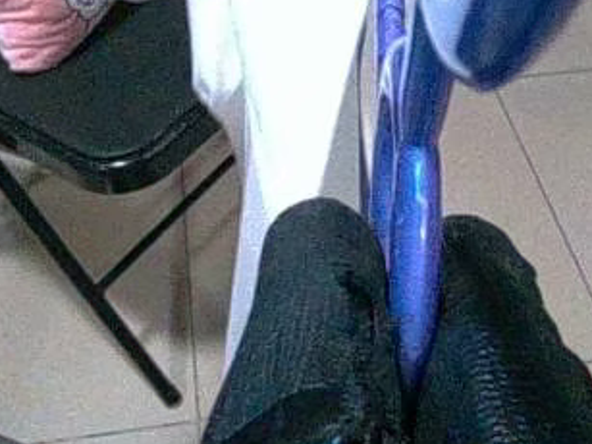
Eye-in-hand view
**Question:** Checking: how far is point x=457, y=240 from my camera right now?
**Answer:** 85 mm.

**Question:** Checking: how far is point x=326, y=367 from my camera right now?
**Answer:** 64 mm.

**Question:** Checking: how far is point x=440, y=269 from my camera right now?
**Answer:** 78 mm.

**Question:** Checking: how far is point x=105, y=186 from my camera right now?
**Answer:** 774 mm.

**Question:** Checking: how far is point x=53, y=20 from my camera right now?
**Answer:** 792 mm.

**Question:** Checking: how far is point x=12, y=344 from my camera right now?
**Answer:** 1050 mm.

